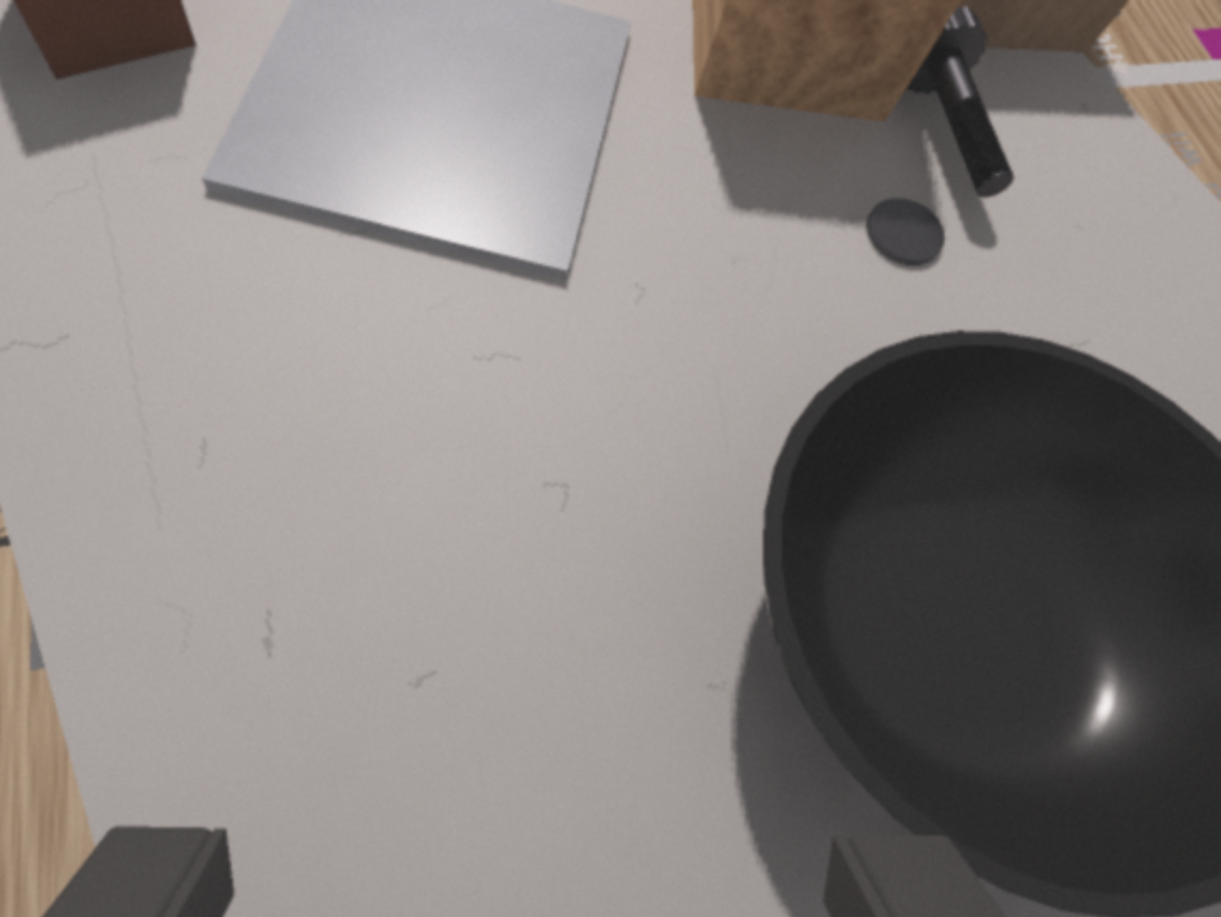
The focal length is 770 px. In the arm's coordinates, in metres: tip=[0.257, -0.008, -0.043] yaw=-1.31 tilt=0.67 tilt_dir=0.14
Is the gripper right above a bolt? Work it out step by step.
Bolt: pixel (965, 99)
Where the gripper would land if it went straight down: (513, 853)
Offset right in the image ≈ 0.102 m
Offset up in the image ≈ 0.165 m
Image right, in the arm's axes = (cos(yaw), sin(yaw)) = (cos(-1.31), sin(-1.31)) = (0.258, -0.966)
Image up, in the arm's axes = (-sin(yaw), cos(yaw)) = (0.966, 0.258)
Move = offset right × image right + offset up × image up = 0.102 × (0.258, -0.966) + 0.165 × (0.966, 0.258) = (0.186, -0.056) m
Target = tip + move = (0.257, -0.008) + (0.186, -0.056) = (0.443, -0.064) m
Distance to move = √(0.186² + (-0.056)²) = 0.194 m
Lined up (within 0.02 m)? 0.194 ≥ 0.02, so no
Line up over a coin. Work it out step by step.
Coin: pixel (905, 232)
Where the gripper would land if it went straight down: (513, 853)
Offset right in the image ≈ 0.088 m
Offset up in the image ≈ 0.134 m
Image right, in the arm's axes = (cos(yaw), sin(yaw)) = (cos(-1.31), sin(-1.31)) = (0.258, -0.966)
Image up, in the arm's axes = (-sin(yaw), cos(yaw)) = (0.966, 0.258)
Move = offset right × image right + offset up × image up = 0.088 × (0.258, -0.966) + 0.134 × (0.966, 0.258) = (0.152, -0.050) m
Target = tip + move = (0.257, -0.008) + (0.152, -0.050) = (0.409, -0.058) m
Distance to move = √(0.152² + (-0.050)²) = 0.160 m
Lined up before moving (within 0.02 m)? 0.160 ≥ 0.02, so no
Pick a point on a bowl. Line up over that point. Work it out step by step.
Bowl: pixel (1012, 613)
Where the gripper would land if it went straight down: (513, 853)
Offset right in the image ≈ 0.093 m
Offset up in the image ≈ 0.042 m
Image right, in the arm's axes = (cos(yaw), sin(yaw)) = (cos(-1.31), sin(-1.31)) = (0.258, -0.966)
Image up, in the arm's axes = (-sin(yaw), cos(yaw)) = (0.966, 0.258)
Move = offset right × image right + offset up × image up = 0.093 × (0.258, -0.966) + 0.042 × (0.966, 0.258) = (0.065, -0.079) m
Target = tip + move = (0.257, -0.008) + (0.065, -0.079) = (0.322, -0.087) m
Distance to move = √(0.065² + (-0.079)²) = 0.102 m
Lined up before moving (within 0.02 m)? 0.102 ≥ 0.02, so no
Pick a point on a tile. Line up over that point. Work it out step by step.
Tile: pixel (431, 123)
Where the gripper would land if it went straight down: (513, 853)
Offset right in the image ≈ -0.023 m
Offset up in the image ≈ 0.152 m
Image right, in the arm's axes = (cos(yaw), sin(yaw)) = (cos(-1.31), sin(-1.31)) = (0.258, -0.966)
Image up, in the arm's axes = (-sin(yaw), cos(yaw)) = (0.966, 0.258)
Move = offset right × image right + offset up × image up = -0.023 × (0.258, -0.966) + 0.152 × (0.966, 0.258) = (0.141, 0.061) m
Target = tip + move = (0.257, -0.008) + (0.141, 0.061) = (0.398, 0.053) m
Distance to move = √(0.141² + 0.061²) = 0.154 m
Lined up before moving (within 0.02 m)? 0.154 ≥ 0.02, so no
